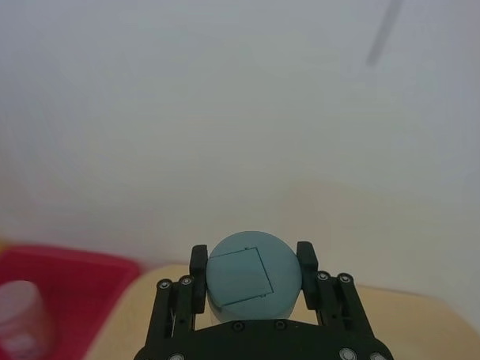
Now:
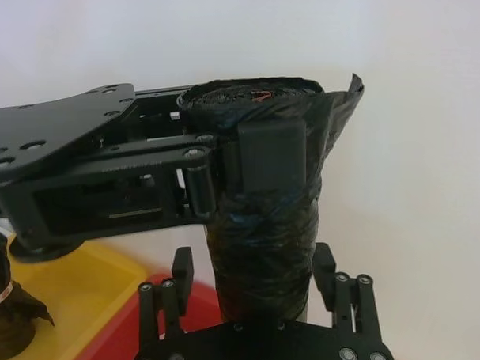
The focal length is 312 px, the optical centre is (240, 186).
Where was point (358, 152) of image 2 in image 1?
[105, 98]
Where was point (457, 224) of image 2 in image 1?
[188, 139]
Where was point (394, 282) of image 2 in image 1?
[177, 197]
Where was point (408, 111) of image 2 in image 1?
[120, 59]
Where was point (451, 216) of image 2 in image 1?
[182, 133]
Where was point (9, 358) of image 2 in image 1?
out of view
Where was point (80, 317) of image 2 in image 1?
out of view
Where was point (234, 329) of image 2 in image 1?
on the gripper
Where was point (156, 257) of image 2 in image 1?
[12, 231]
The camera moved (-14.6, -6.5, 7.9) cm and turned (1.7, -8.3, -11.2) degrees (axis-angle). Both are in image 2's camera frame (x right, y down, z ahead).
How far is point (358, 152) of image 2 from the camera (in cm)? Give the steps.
Match in image 1: (105, 98)
Lens distortion: small
Without the rotation = (105, 98) rotated by (-1.7, 8.3, 11.2) degrees = (174, 93)
Shift in x = 174 − 358 = -184 px
Pixels from centre = 174 − 240 = -66 px
Depth = (focal length × move right − pixels from centre × move ahead) / shift = (312 × (-14.6) − (-66) × 7.9) / (-184) = (-4555.2 − (-521.4)) / (-184) = -4033.8 / (-184) = 21.9 cm
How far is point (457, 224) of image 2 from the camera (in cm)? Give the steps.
Match in image 1: (188, 139)
Lens distortion: small
Without the rotation = (188, 139) rotated by (-1.7, 8.3, 11.2) degrees = (243, 144)
Shift in x = 243 − 457 = -214 px
Pixels from centre = 243 − 240 = 3 px
Depth = (focal length × move right − pixels from centre × move ahead) / shift = (312 × (-14.6) − 3 × 7.9) / (-214) = (-4555.2 − 23.7) / (-214) = -4578.9 / (-214) = 21.4 cm
